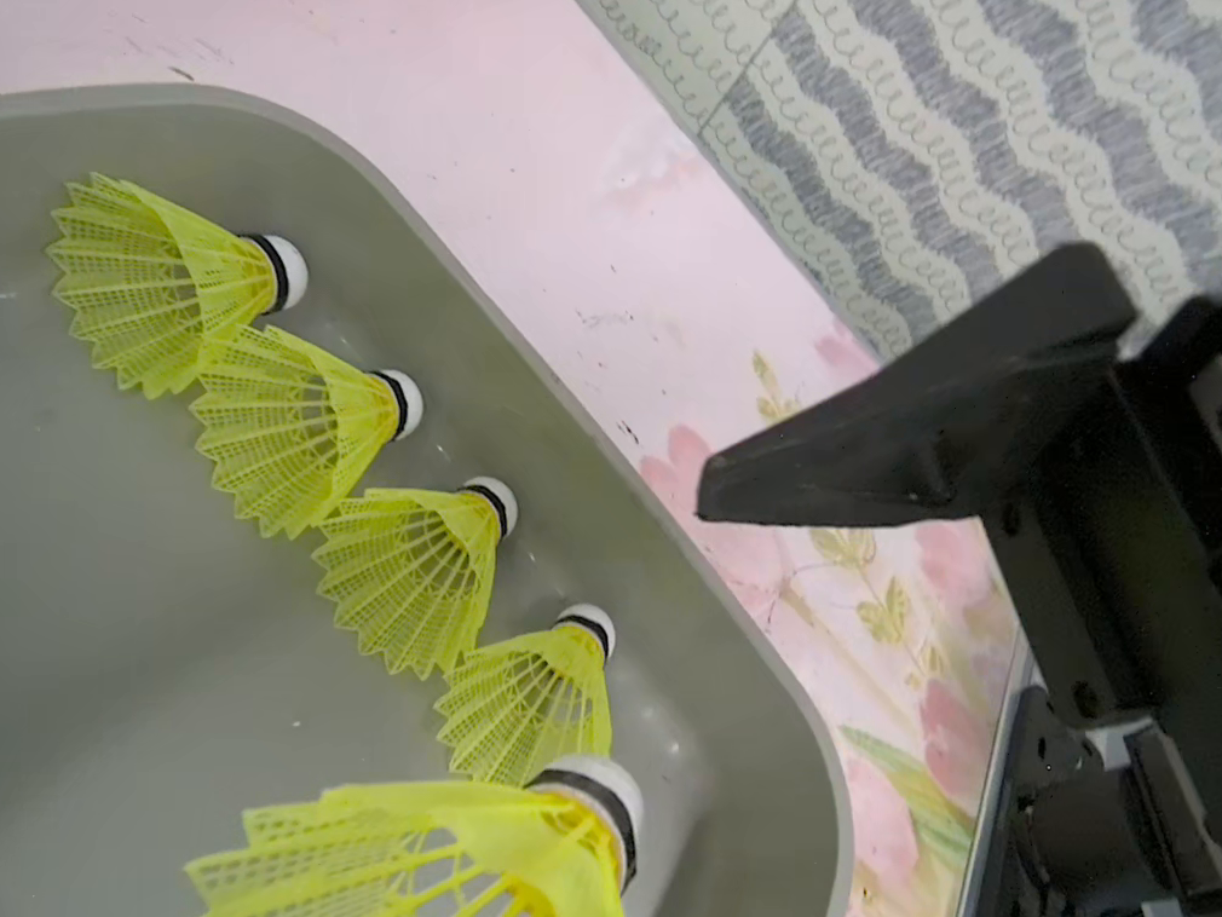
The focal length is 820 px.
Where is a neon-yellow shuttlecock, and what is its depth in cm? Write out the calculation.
Location: (160, 283)
Edge pixels: (128, 388), (192, 213)
Size in pixels = sqrt((192 - 128)^2 + (388 - 213)^2) = 186 px
Real size: about 6.2 cm
Depth = focal length * real size / size in pixels = 820 * 6.2 / 186 = 27.3 cm
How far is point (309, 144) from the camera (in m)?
0.292
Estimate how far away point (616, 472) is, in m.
0.310
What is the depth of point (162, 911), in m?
0.227
